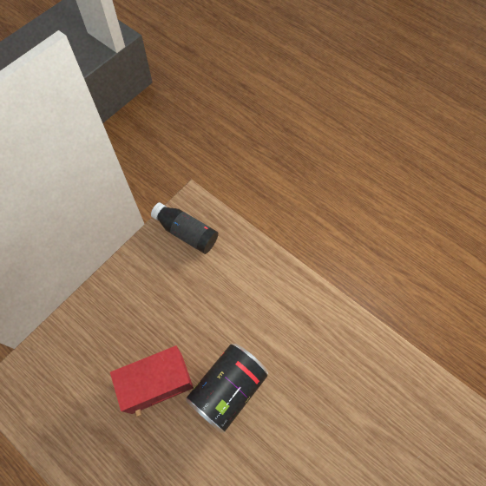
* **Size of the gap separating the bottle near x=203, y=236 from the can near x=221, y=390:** 0.168 metres
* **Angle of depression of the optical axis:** 66 deg
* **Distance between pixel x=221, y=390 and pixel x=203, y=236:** 0.258 metres
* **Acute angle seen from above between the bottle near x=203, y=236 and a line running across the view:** 32 deg
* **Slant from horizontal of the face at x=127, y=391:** 0 deg
